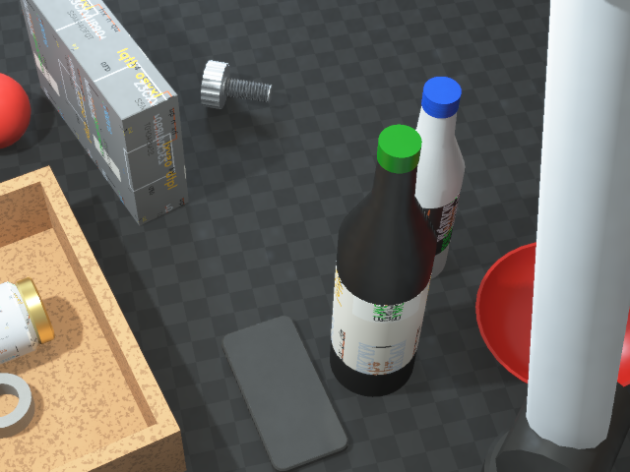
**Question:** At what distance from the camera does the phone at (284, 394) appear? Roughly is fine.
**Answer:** 1006 mm

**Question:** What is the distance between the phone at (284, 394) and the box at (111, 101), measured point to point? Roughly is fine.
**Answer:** 296 mm

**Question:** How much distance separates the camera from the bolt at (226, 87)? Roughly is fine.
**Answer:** 1189 mm

